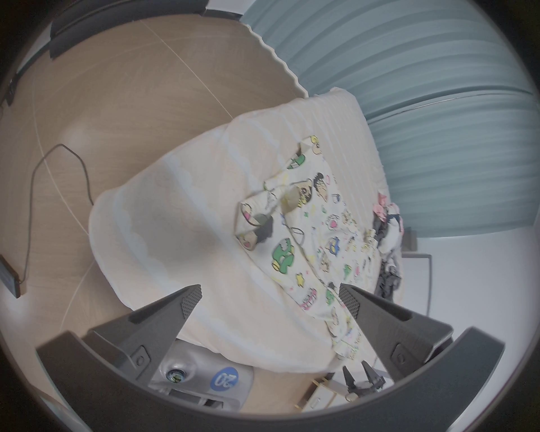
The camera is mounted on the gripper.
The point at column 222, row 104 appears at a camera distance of 625 millimetres.
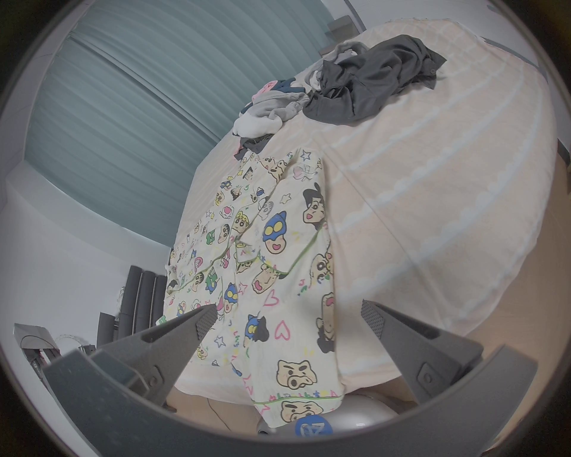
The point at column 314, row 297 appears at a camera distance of 156 millimetres.
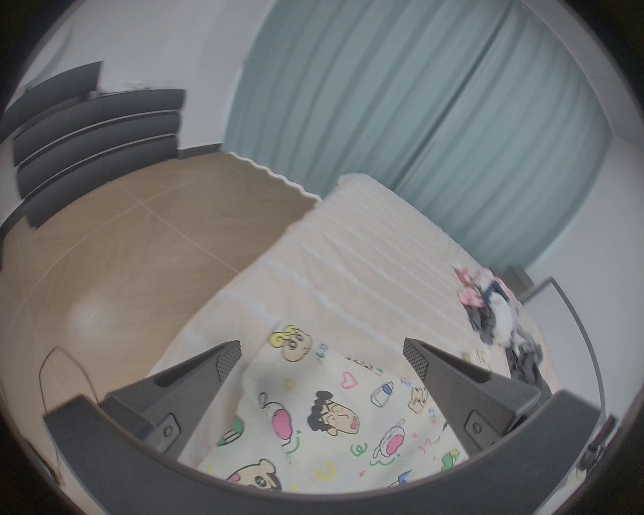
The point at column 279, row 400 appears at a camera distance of 137 millimetres.
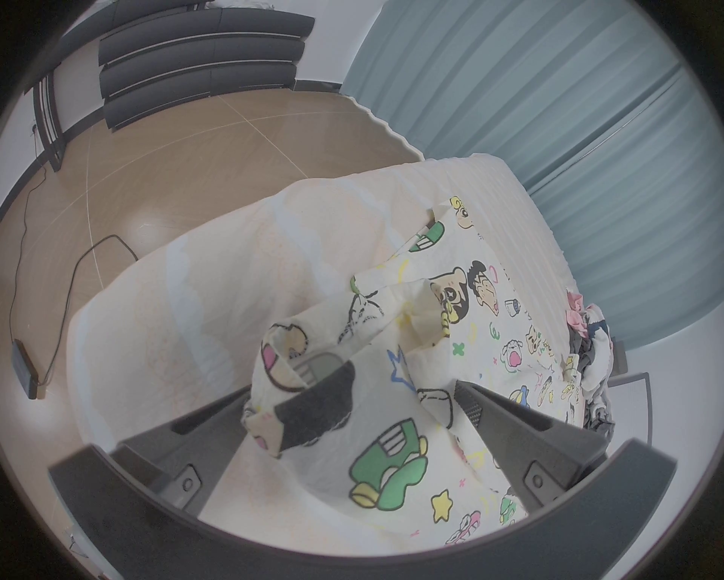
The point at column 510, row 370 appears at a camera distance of 165 millimetres.
